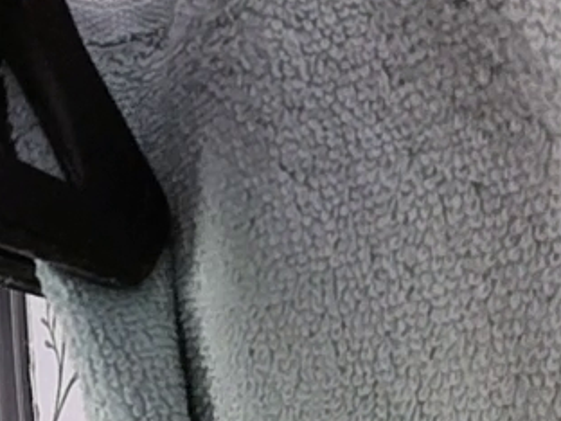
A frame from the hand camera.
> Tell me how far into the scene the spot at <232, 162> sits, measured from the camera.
0.086 m
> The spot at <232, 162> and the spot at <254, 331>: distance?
0.024 m
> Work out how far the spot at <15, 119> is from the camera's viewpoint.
0.089 m
